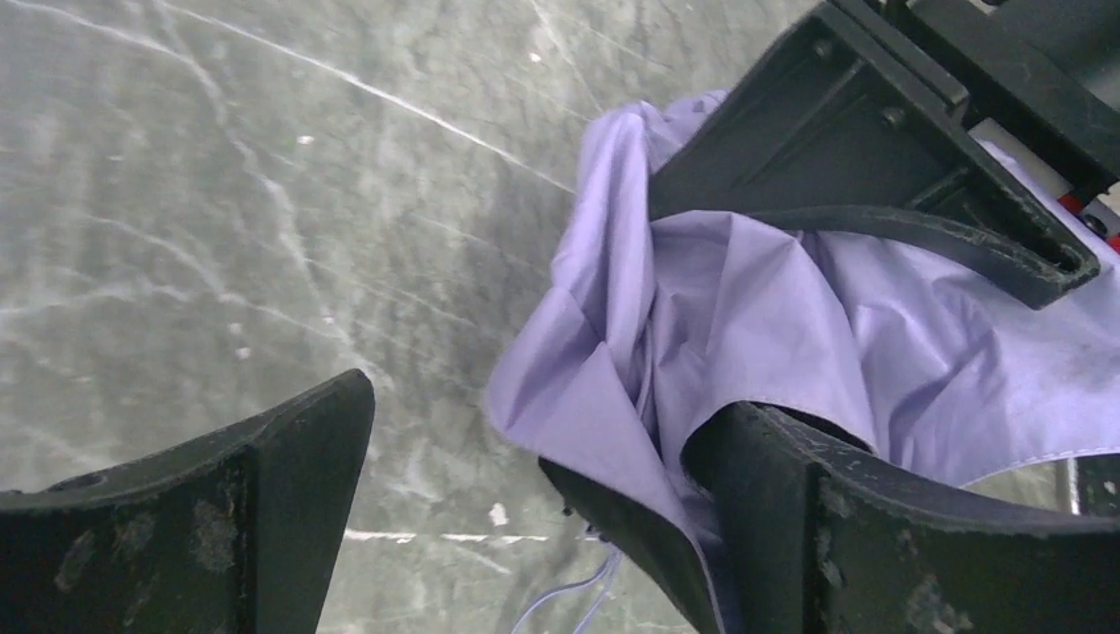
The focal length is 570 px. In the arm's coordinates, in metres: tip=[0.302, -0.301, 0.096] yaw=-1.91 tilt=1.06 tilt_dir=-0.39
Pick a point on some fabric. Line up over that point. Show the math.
Fabric: at (768, 317)
Spot straight below the gripper: (532, 389)
Gap right in the picture ≈ 0.055 m
Gap up in the picture ≈ 0.017 m
Picture right, in the arm's axes = (cos(yaw), sin(yaw)) = (cos(-1.91), sin(-1.91)) = (-0.333, -0.943)
Picture up, in the arm's axes = (-sin(yaw), cos(yaw)) = (0.943, -0.333)
Move = gap right × picture right + gap up × picture up = 0.055 × (-0.333, -0.943) + 0.017 × (0.943, -0.333) = (-0.002, -0.058) m
Target = tip + move = (0.302, -0.301) + (-0.002, -0.058) = (0.300, -0.359) m
Distance to move = √((-0.002)² + (-0.058)²) = 0.058 m
Lined up already (within 0.02 m)? 0.058 ≥ 0.02, so no
